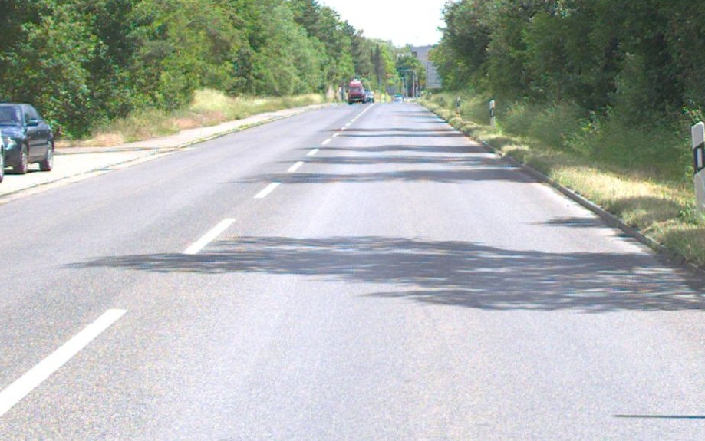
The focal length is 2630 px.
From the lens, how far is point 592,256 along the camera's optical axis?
23.4 meters

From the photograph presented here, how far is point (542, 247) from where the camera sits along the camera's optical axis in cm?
2488

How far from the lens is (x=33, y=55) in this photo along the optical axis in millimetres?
75112

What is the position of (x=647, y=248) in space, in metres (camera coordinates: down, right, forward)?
(0.26, 2.78, 24.71)

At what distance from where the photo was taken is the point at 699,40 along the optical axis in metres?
44.7

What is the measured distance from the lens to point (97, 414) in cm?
1204

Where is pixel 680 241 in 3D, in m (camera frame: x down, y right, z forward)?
(0.19, 2.99, 23.92)

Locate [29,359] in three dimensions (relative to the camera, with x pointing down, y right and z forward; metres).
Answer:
(0.75, -1.77, 14.48)

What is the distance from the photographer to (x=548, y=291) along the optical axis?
19.4 m

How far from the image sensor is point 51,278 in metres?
21.1

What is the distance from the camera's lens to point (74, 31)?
74.9m

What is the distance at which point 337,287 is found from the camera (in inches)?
774
